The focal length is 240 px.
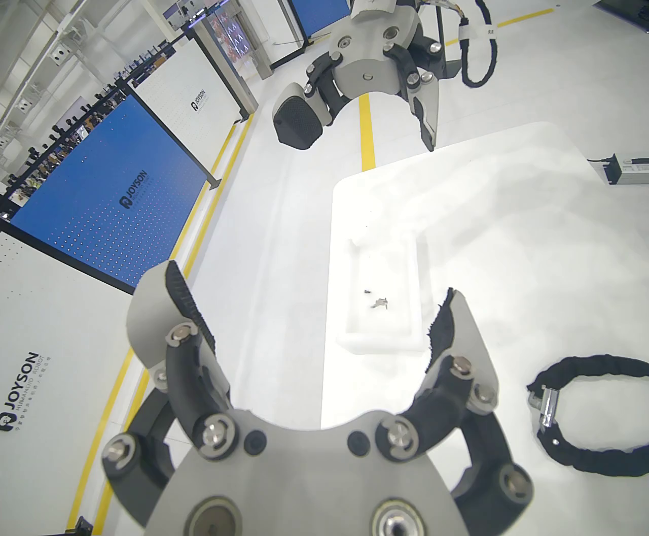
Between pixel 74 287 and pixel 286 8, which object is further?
pixel 286 8

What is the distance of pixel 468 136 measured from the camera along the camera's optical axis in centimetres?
150.5

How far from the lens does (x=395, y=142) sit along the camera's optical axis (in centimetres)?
173.7

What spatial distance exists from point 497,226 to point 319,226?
47.73 inches

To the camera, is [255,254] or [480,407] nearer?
[480,407]

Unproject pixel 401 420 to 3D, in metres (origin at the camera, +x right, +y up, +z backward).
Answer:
(0.023, -0.038, -0.061)

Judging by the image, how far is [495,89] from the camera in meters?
1.61

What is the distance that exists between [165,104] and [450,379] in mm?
3130

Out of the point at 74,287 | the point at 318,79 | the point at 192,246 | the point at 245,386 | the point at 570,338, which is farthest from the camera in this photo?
the point at 192,246

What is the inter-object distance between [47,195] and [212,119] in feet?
6.88

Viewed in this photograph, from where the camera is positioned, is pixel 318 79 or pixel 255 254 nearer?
pixel 318 79

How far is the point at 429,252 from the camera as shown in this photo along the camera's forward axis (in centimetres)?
53.3

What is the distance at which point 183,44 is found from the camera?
101.14 inches

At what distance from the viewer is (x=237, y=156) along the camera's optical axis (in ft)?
9.69

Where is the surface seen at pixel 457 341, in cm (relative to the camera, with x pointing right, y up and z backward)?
(5.5, -2.6, -9.0)

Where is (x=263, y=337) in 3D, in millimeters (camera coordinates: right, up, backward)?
(-269, -370, -1384)

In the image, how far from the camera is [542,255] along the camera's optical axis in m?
0.43

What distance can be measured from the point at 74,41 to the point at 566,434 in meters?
6.31

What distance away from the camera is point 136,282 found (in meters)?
1.85

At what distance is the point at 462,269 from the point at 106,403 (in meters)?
2.27

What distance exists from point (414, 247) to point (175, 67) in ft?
10.78

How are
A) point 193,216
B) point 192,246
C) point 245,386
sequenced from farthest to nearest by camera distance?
1. point 193,216
2. point 192,246
3. point 245,386

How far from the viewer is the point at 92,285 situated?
159.0 centimetres
